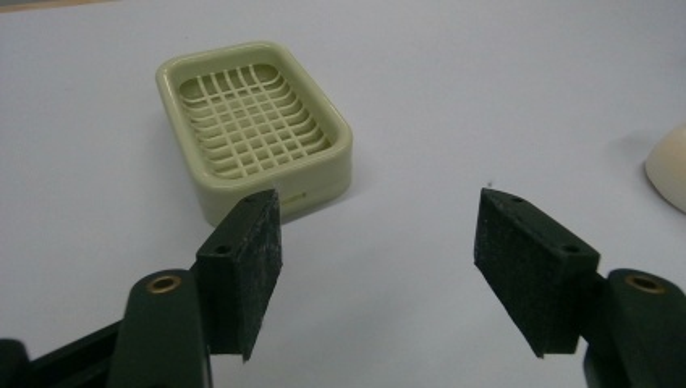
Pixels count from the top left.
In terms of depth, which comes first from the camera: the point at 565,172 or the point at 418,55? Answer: point at 565,172
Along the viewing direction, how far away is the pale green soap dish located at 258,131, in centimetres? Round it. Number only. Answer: 20
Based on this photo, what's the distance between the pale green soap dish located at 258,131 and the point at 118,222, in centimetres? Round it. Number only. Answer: 9
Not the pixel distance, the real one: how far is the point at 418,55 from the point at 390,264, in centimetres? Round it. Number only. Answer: 20
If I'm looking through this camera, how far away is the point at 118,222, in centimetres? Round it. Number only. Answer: 18
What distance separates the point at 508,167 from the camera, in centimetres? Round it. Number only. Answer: 22
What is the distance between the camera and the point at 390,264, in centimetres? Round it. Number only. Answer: 17
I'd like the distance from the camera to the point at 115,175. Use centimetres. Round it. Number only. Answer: 20
